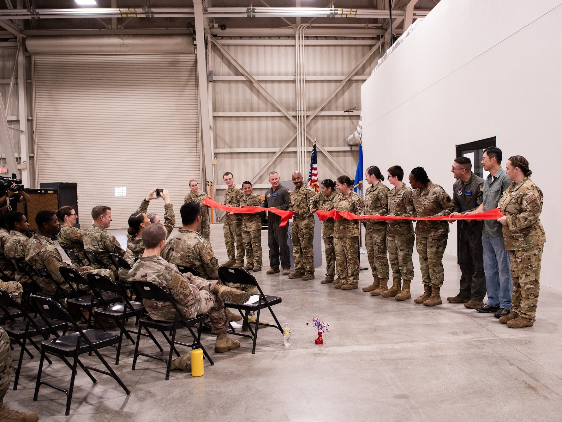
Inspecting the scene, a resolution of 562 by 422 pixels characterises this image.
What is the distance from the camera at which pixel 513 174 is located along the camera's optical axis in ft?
14.6

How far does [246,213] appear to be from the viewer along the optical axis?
8.22 metres

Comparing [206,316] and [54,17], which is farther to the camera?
[54,17]

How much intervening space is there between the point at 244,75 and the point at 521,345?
597 inches

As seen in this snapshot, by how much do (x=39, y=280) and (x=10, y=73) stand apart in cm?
1553

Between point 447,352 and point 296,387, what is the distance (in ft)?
4.86

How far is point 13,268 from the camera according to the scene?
5.16 m

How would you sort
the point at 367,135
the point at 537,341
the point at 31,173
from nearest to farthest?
the point at 537,341
the point at 367,135
the point at 31,173

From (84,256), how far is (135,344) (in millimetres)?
1972

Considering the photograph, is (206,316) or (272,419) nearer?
(272,419)

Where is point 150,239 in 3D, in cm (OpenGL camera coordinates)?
(-106, -23, -368)

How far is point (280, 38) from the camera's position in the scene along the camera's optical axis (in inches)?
688

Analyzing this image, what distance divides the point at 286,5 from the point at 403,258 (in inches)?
558

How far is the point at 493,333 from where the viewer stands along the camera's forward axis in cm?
441

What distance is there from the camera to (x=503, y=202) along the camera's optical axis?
14.8 ft

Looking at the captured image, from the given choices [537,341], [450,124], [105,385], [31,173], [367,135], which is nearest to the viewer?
[105,385]

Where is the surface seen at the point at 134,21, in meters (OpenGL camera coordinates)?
(-5.61, 7.22, -17.22)

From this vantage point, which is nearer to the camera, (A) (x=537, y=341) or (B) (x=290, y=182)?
(A) (x=537, y=341)

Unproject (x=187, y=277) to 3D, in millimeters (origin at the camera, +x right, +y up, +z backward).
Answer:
(-844, -600, -4073)

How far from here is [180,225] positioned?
58.3 ft

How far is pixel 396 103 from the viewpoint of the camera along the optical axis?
1157 centimetres

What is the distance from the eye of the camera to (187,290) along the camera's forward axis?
3639mm

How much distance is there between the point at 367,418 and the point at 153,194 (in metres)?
4.35
